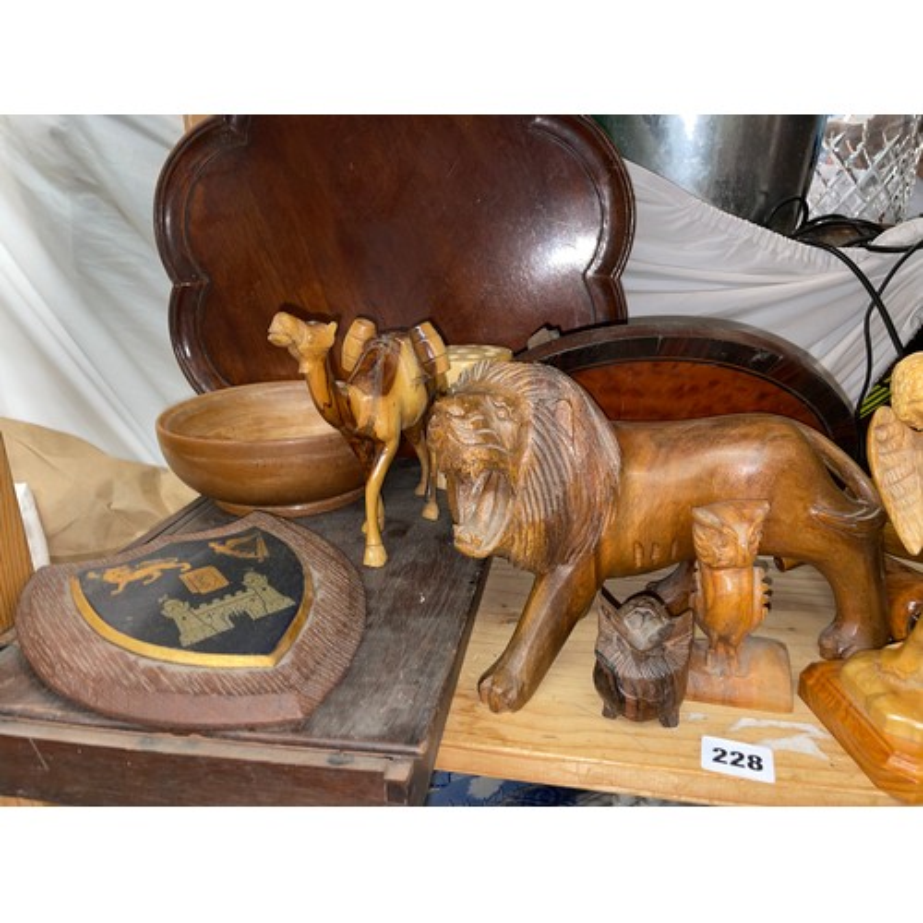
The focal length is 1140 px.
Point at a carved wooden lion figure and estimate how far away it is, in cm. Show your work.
Pixel: (639, 503)
Endpoints: (447, 480), (879, 536)
Apparent span = sqrt((879 - 447)^2 + (536 - 480)^2) = 436 px
Real span ≈ 28.9 cm
Depth = focal length * real span / apparent span = 1140 * 28.9 / 436 = 75.6 cm
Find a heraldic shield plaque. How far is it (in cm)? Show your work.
Pixel: (198, 628)
Endpoints: (21, 643), (364, 613)
Apparent span = sqrt((364 - 21)^2 + (643 - 613)^2) = 344 px
Real span ≈ 22.8 cm
Depth = focal length * real span / apparent span = 1140 * 22.8 / 344 = 75.6 cm
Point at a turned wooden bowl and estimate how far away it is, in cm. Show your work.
Pixel: (261, 451)
Endpoints: (157, 423), (362, 477)
Apparent span = sqrt((362 - 157)^2 + (477 - 423)^2) = 212 px
Real span ≈ 17.3 cm
Depth = focal length * real span / apparent span = 1140 * 17.3 / 212 = 93.0 cm
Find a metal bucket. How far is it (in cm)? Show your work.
Pixel: (728, 159)
Endpoints: (597, 120), (811, 178)
Apparent span = sqrt((811 - 597)^2 + (178 - 120)^2) = 222 px
Real span ≈ 22.1 cm
Depth = focal length * real span / apparent span = 1140 * 22.1 / 222 = 113.5 cm
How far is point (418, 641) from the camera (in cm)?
78.5
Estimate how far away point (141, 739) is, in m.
0.703
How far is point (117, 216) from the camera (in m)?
1.220
